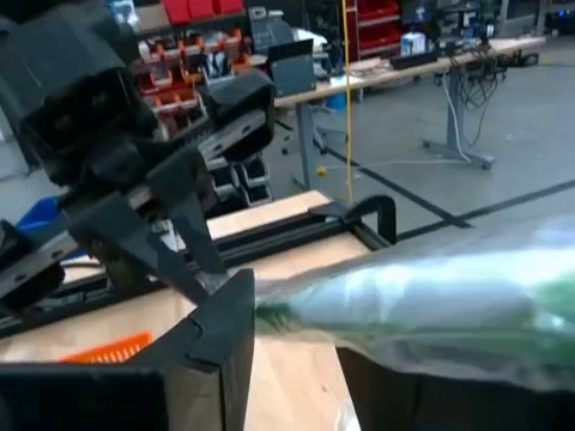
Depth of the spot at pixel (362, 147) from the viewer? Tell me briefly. Depth: 3.40 m.
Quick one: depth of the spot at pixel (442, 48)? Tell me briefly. I'd say 2.44 m.
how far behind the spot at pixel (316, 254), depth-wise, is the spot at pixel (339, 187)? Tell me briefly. 2.19 m.
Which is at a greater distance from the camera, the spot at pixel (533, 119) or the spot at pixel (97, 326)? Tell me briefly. The spot at pixel (533, 119) sits farther back.
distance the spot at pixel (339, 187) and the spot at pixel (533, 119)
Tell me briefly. My estimate is 1.85 m.
